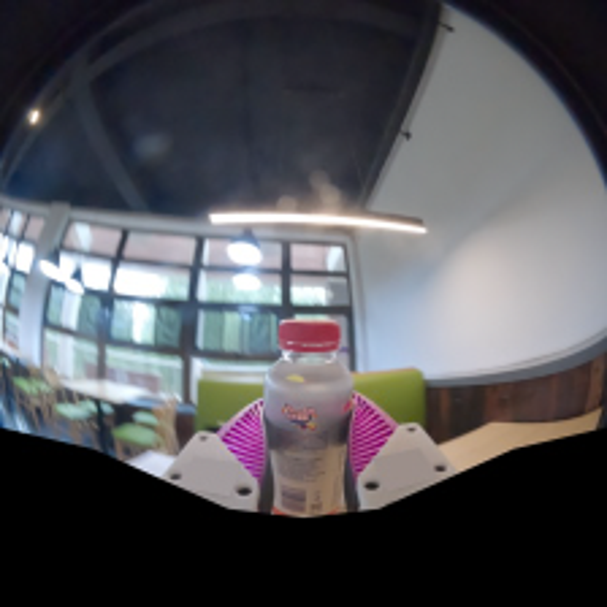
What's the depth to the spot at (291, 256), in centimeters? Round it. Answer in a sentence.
Along the camera's viewing axis, the spot at (291, 256) is 358 cm out.
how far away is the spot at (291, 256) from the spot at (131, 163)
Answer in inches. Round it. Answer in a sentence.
As the crow flies, the spot at (131, 163) to the spot at (291, 256) is 107 in.
